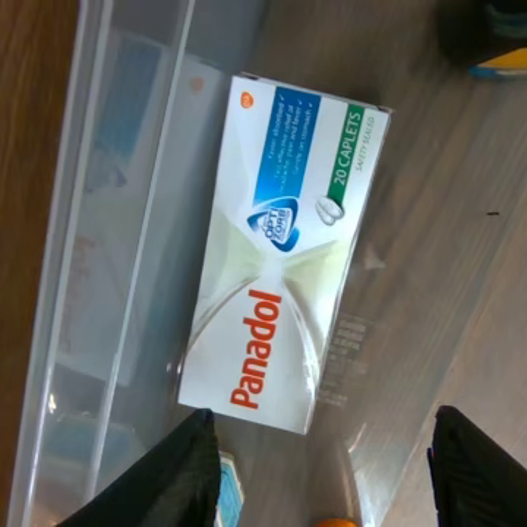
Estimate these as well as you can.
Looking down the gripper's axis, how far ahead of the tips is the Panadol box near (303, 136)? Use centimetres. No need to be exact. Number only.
8
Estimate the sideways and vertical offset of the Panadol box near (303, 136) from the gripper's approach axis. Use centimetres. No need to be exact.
left: 1, then up: 4
